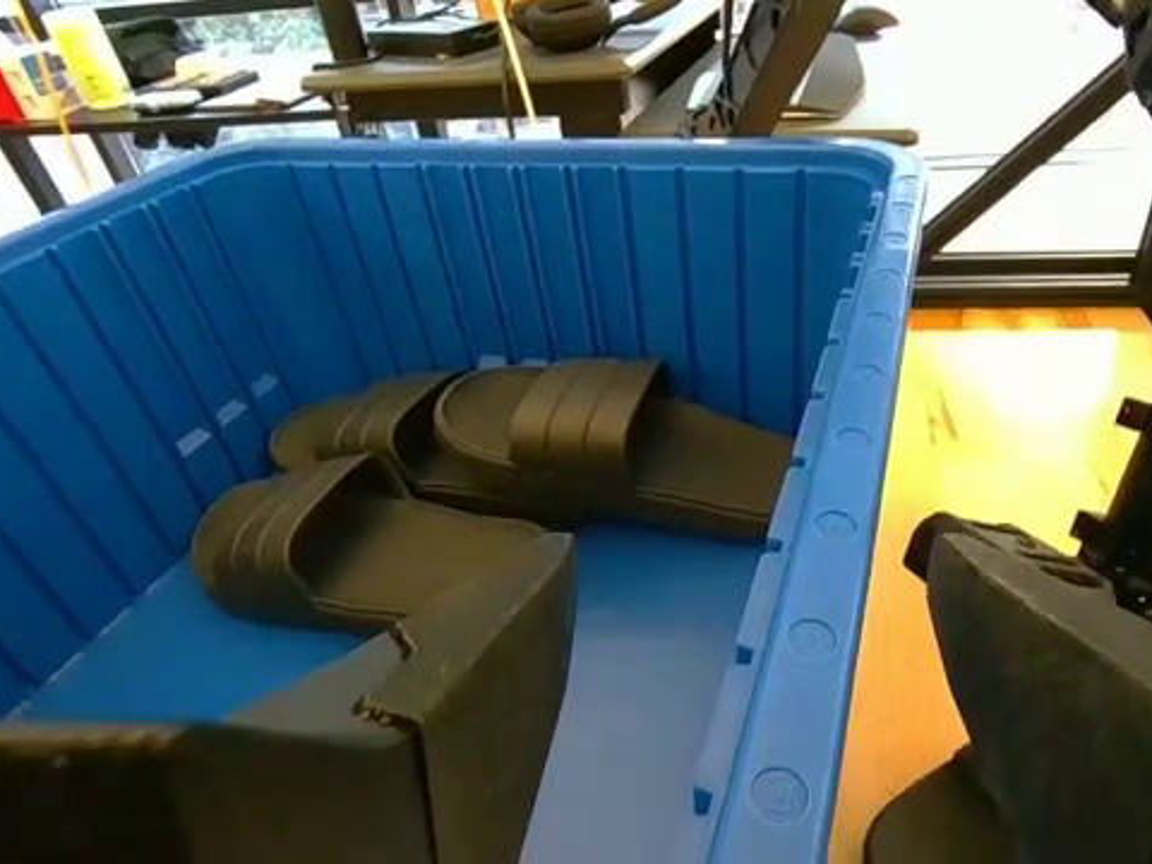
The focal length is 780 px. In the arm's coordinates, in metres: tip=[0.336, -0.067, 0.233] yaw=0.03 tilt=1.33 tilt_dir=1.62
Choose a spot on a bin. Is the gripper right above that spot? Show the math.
Bin: pixel (294, 272)
Where the gripper would land: (754, 686)
Offset right in the picture: about -0.224 m
Offset up in the picture: about 0.311 m
Picture right, in the arm's axes = (cos(yaw), sin(yaw)) = (cos(0.03), sin(0.03)) = (1.000, 0.030)
Picture up, in the arm's axes = (-sin(yaw), cos(yaw)) = (-0.030, 1.000)
Move = offset right * picture right + offset up * picture up = -0.224 * (1.000, 0.030) + 0.311 * (-0.030, 1.000) = (-0.233, 0.304) m
Goal = tip + move = (0.336, -0.067) + (-0.233, 0.304) = (0.103, 0.237) m
Length of the move = sqrt((-0.233)^2 + 0.304^2) = 0.383 m
Lined up (within 0.02 m)? 0.383 >= 0.02, so no
